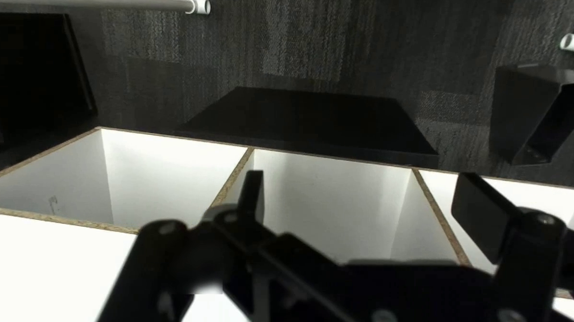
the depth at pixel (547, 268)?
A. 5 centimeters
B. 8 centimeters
B. 8 centimeters
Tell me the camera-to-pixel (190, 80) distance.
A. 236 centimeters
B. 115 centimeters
B. 115 centimeters
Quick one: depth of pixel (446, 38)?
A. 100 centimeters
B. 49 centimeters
A. 100 centimeters
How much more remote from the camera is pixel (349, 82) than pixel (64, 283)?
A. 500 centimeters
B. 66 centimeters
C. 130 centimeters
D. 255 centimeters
B. 66 centimeters
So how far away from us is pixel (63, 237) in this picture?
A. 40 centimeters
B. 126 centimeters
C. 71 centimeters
A. 40 centimeters
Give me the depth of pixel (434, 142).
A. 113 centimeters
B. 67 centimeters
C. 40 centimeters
A. 113 centimeters
